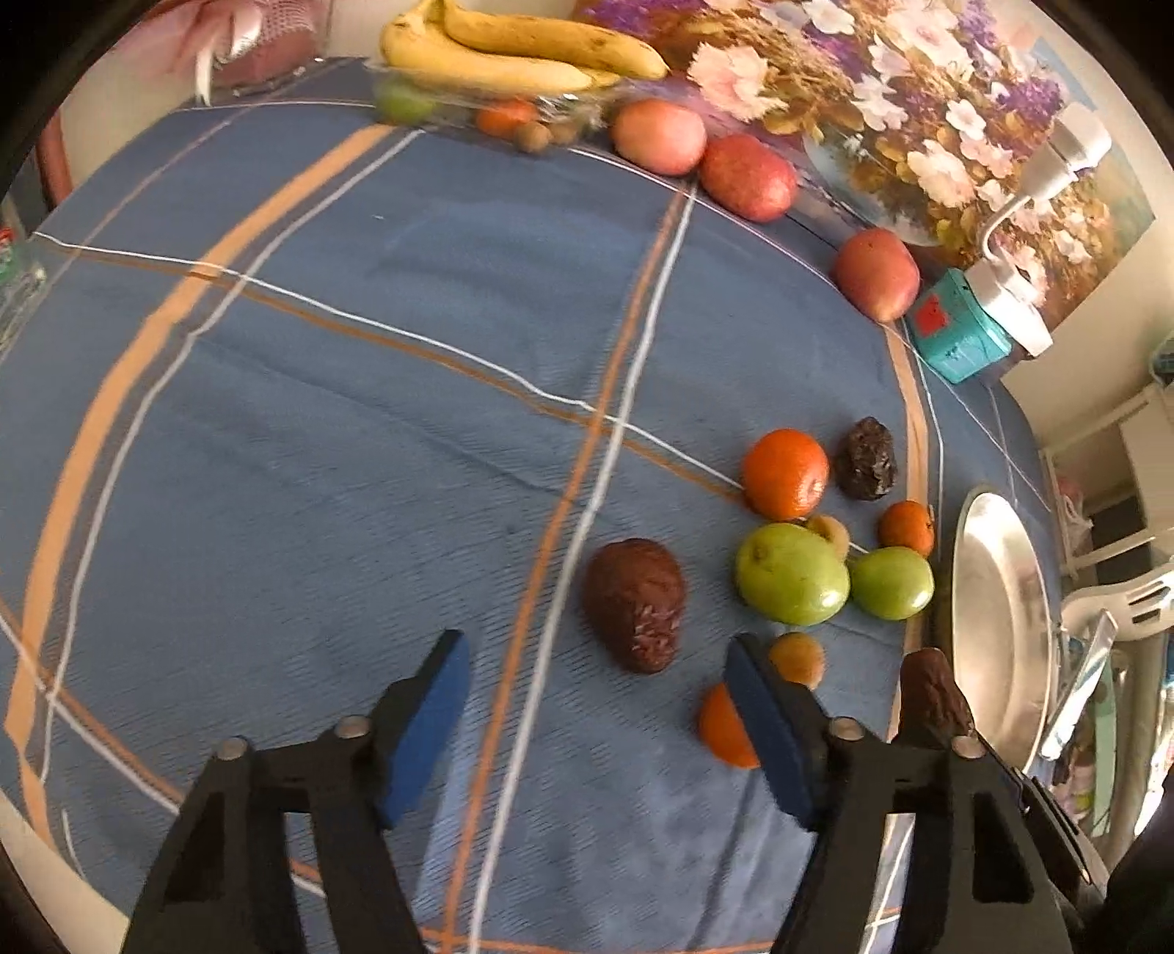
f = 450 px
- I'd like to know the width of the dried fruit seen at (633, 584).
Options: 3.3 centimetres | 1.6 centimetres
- 3.3 centimetres
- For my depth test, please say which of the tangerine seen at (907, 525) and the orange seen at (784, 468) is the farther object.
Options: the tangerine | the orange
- the tangerine
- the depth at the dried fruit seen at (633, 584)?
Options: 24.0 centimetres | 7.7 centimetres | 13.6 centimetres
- 13.6 centimetres
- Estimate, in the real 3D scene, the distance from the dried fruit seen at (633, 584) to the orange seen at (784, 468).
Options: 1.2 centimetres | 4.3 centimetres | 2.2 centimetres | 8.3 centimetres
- 8.3 centimetres
